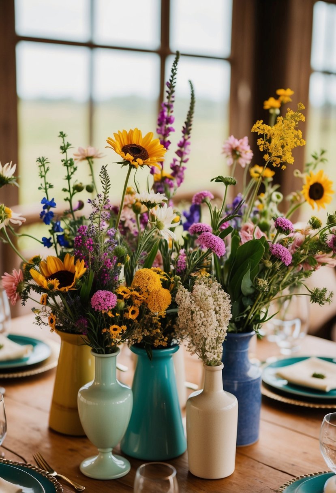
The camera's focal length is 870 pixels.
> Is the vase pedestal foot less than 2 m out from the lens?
yes
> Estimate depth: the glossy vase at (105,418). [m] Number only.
1.44
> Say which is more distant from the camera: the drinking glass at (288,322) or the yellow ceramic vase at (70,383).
drinking glass
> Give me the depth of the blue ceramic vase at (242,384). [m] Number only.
1.56
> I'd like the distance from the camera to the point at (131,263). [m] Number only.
1.52
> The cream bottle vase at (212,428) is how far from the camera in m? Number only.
1.43
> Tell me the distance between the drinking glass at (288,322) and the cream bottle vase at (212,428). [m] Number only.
0.63
